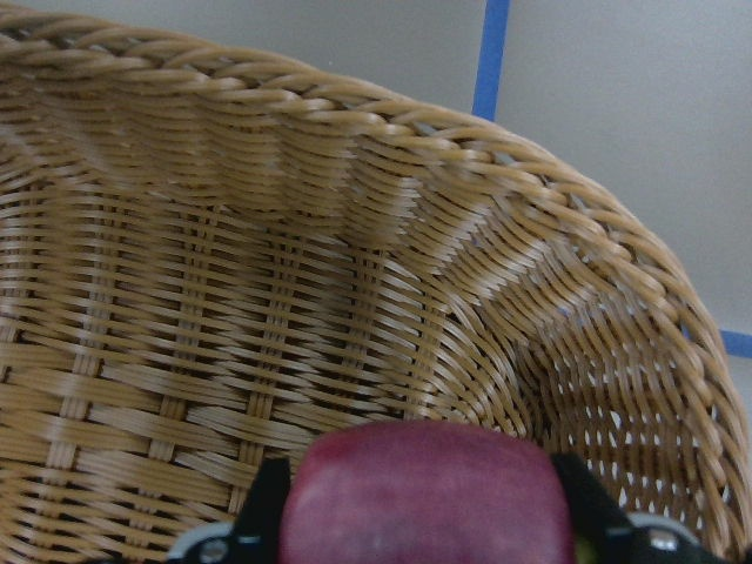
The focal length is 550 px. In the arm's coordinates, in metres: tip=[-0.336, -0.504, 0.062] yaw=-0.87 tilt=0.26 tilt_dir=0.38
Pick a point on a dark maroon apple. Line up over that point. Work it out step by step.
Dark maroon apple: pixel (416, 492)
Going straight down, the gripper lands at: (418, 478)
Gap right in the picture ≈ -0.005 m
Gap up in the picture ≈ 0.005 m (measured parallel to the ground, though from here the point appears below the landing spot)
Picture right, in the arm's axes = (cos(yaw), sin(yaw)) = (cos(-0.87), sin(-0.87)) = (0.645, -0.764)
Picture up, in the arm's axes = (-sin(yaw), cos(yaw)) = (0.764, 0.645)
Move = gap right · picture right + gap up · picture up = -0.005 · (0.645, -0.764) + 0.005 · (0.764, 0.645) = (0.001, 0.007) m
New position = tip + move = (-0.336, -0.504) + (0.001, 0.007) = (-0.335, -0.497) m
Length of the move = √(0.001² + 0.007²) = 0.007 m
Lined up to begin with (within 0.02 m)? 0.007 < 0.02, so yes
